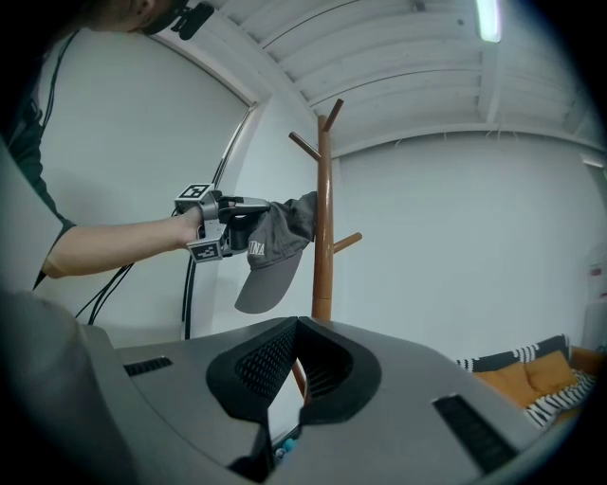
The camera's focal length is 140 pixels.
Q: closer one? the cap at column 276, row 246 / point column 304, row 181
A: The cap at column 276, row 246 is nearer.
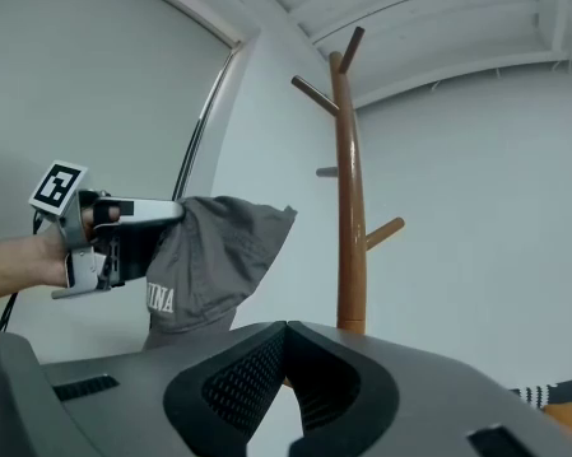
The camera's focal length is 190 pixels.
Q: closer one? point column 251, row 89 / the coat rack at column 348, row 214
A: The coat rack at column 348, row 214 is nearer.
